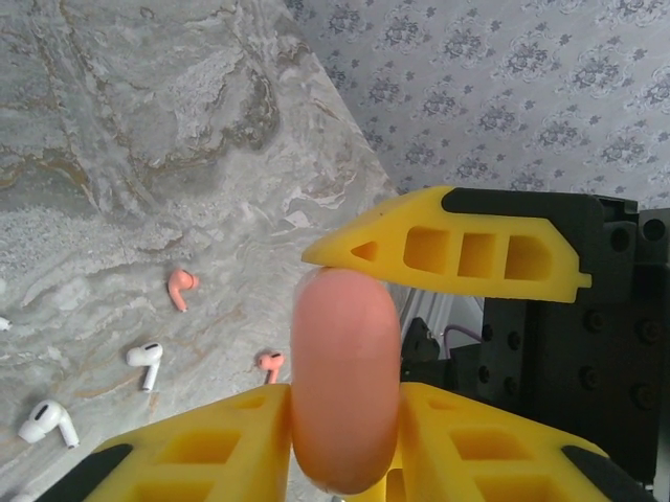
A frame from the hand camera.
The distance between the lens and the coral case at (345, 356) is 7.1 centimetres.
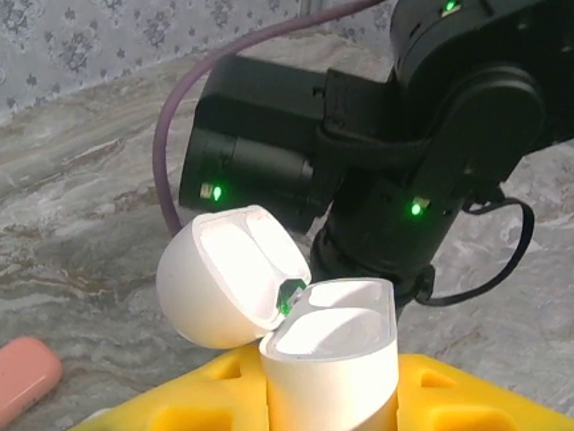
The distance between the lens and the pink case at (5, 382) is 33.8 centimetres.
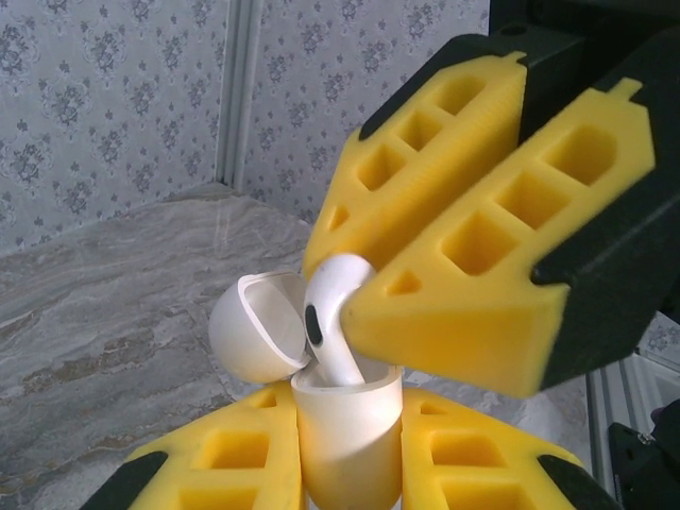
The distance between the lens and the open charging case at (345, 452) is 7.0 centimetres.
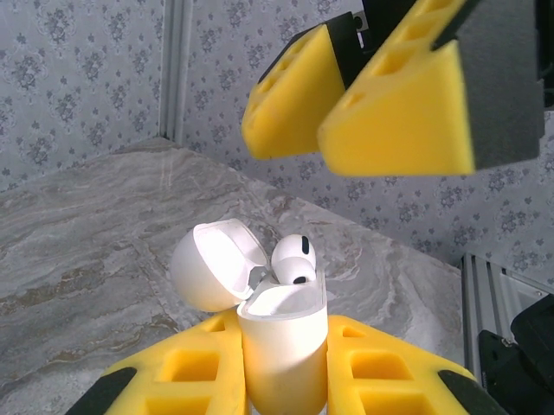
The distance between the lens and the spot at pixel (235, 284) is 8.6 centimetres.
